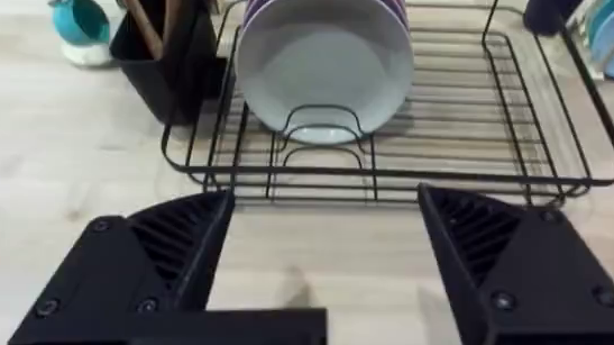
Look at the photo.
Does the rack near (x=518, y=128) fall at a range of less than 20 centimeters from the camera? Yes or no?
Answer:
no
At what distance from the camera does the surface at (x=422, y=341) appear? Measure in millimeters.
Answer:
approximately 356 millimeters
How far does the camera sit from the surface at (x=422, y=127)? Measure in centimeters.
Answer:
approximately 47.3 centimeters
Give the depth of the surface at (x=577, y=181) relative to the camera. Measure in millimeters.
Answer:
approximately 330 millimeters
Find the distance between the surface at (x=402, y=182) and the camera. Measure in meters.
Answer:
approximately 0.434 meters
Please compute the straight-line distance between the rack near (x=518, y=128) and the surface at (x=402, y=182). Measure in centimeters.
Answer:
approximately 16.2 centimeters
